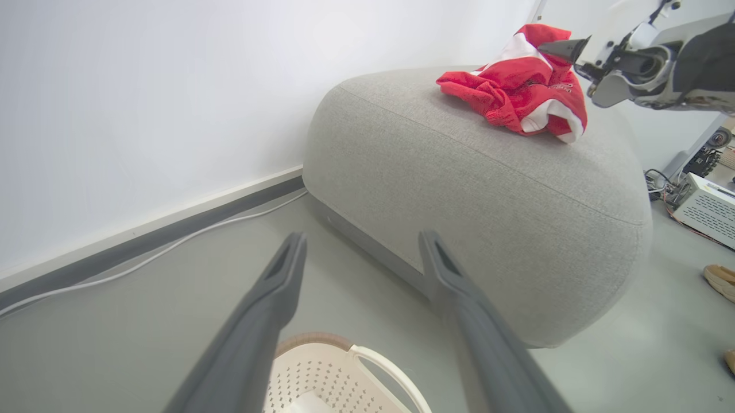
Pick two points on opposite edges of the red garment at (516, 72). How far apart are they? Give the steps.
Real size ≈ 15.0 cm
Opposite edges: (507, 128), (525, 24)
Apparent size = √((525 - 507)² + (128 - 24)²) = 106 px
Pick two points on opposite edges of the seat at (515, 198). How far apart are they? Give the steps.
Real size ≈ 53.8 cm
Opposite edges: (325, 96), (642, 266)
Apparent size = √((642 - 325)² + (266 - 96)²) = 360 px
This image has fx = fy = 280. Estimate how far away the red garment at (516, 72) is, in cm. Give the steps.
Depth = focal length × real size / apparent size = 280 × 15.0 / 106 = 39.6 cm
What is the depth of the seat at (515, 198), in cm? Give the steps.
Depth = focal length × real size / apparent size = 280 × 53.8 / 360 = 41.8 cm
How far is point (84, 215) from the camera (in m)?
0.425
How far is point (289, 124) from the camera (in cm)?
64.8
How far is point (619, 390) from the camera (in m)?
0.523
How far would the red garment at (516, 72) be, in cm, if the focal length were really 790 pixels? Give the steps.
Depth = focal length × real size / apparent size = 790 × 15.0 / 106 = 111.8 cm
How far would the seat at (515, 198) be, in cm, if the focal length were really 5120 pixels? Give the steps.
Depth = focal length × real size / apparent size = 5120 × 53.8 / 360 = 765.2 cm
